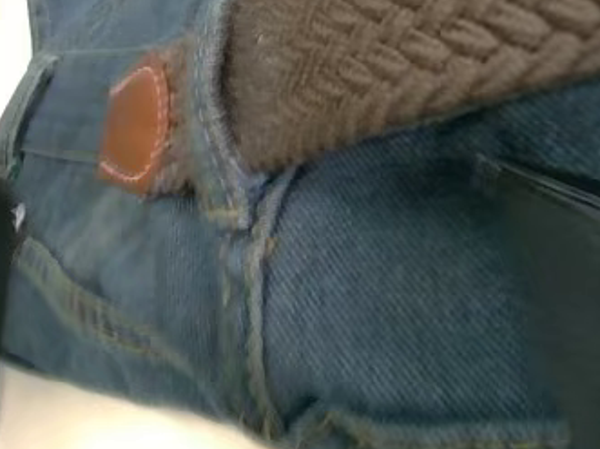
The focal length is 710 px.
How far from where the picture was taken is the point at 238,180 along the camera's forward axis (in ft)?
0.44

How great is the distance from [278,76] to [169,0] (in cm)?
13.3

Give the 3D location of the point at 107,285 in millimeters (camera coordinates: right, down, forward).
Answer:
(-56, 17, 204)

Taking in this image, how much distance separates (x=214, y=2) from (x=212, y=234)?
0.05 meters

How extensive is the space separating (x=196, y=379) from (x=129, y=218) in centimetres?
5.9

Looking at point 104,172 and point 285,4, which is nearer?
point 285,4

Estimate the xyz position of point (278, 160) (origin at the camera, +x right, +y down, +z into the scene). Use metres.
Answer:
(-0.004, -0.012, 0.129)

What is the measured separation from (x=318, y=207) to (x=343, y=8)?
38 mm

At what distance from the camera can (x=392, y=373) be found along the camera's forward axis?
11.8cm

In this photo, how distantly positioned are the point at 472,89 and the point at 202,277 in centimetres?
8.0

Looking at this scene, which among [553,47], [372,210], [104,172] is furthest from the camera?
[104,172]

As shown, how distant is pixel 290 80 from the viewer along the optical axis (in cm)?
11.5

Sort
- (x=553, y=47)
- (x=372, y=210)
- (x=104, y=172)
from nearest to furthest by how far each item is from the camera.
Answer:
(x=553, y=47)
(x=372, y=210)
(x=104, y=172)

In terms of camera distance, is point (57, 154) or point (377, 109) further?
point (57, 154)

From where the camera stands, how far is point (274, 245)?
0.14 m

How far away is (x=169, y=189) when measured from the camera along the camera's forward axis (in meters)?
0.16

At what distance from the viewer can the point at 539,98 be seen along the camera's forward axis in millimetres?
101

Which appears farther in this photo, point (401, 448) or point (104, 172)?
point (104, 172)

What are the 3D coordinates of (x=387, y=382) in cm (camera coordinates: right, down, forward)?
(1.3, 2.5, 11.8)

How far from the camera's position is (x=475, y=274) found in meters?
0.11

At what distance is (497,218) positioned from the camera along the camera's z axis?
0.358ft

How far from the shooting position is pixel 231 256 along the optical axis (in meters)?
0.14

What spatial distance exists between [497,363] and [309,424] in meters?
0.04
